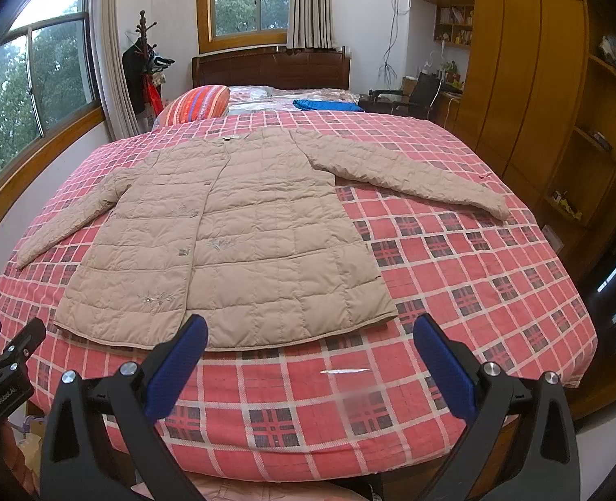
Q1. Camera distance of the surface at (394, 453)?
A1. Around 0.176 meters.

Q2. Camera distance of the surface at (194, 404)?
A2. Around 0.208 meters.

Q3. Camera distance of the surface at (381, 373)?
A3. Around 0.239 meters.

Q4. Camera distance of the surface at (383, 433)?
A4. Around 0.193 meters.

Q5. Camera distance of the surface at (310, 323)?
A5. Around 0.261 meters.

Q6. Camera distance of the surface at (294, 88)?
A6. Around 2.308 meters.

